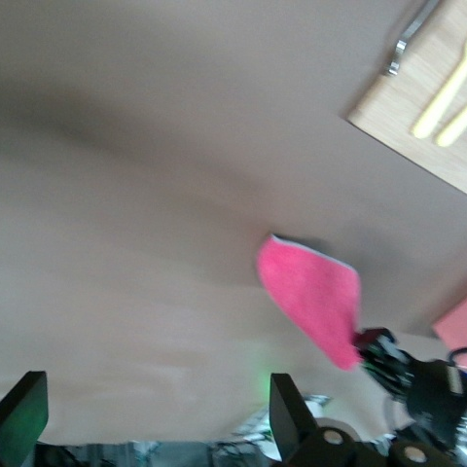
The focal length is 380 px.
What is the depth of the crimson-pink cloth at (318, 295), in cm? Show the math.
True size ≈ 12.7 cm
Endpoints: (293, 320), (349, 266)
Apparent size = √((349 − 293)² + (320 − 266)²) = 78 px
Distance = focal length × true size / apparent size = 380 × 12.7 / 78 = 61.9 cm
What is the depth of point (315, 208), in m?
0.54
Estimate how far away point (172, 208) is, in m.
0.48
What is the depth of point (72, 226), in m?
0.47
